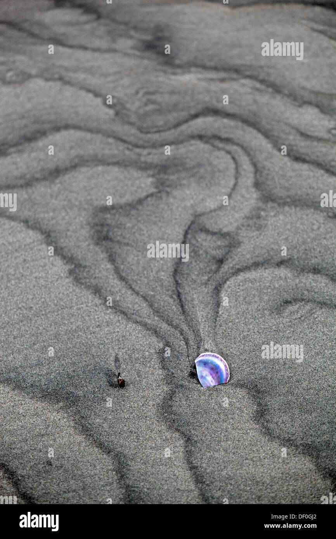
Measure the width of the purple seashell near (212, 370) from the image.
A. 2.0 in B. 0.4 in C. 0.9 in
A
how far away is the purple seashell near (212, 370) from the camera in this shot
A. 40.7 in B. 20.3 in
A
